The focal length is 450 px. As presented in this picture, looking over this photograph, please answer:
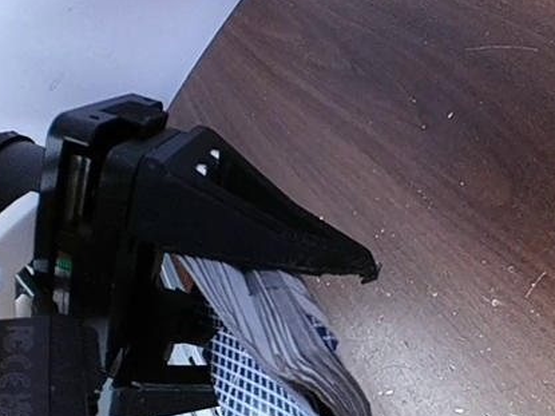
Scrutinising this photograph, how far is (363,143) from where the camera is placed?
342mm

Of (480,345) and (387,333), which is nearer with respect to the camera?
(480,345)

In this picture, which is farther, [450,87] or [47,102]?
[47,102]

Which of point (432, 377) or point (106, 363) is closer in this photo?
point (106, 363)

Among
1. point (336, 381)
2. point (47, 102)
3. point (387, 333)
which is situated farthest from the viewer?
point (47, 102)

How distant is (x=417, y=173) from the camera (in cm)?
30.1

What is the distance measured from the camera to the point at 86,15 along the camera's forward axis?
0.527 metres

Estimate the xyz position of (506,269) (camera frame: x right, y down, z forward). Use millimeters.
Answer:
(133, 36, 240)

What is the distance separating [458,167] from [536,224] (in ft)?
0.219

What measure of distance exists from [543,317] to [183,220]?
207mm

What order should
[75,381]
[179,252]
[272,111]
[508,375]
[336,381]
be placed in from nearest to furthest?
[75,381] < [336,381] < [179,252] < [508,375] < [272,111]

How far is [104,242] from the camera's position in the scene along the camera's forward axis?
115 mm

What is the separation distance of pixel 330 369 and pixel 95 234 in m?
0.069

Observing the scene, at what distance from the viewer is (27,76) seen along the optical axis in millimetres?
548

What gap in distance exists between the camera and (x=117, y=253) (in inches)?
4.55

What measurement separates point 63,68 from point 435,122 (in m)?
0.498

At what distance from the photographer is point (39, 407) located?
0.213 feet

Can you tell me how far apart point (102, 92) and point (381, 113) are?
1.410 feet

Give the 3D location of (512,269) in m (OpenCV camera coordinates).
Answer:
(0.136, 0.035, 0.237)

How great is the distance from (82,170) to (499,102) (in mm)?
257

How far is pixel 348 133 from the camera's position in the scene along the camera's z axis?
13.98 inches

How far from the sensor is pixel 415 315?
27.5 centimetres

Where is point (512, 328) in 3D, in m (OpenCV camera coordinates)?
(0.133, 0.069, 0.228)
